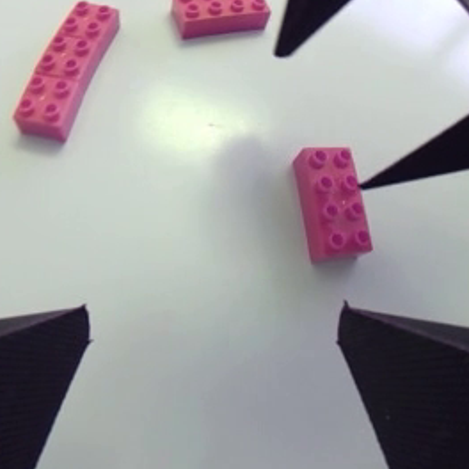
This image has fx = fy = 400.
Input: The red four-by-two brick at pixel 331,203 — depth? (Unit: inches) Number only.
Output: 8.3
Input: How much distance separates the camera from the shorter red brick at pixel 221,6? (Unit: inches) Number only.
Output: 9.6
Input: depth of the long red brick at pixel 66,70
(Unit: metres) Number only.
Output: 0.214
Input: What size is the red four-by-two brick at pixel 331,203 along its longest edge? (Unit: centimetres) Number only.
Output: 6.2
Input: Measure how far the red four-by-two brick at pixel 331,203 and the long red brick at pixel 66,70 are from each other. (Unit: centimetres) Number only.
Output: 16.8
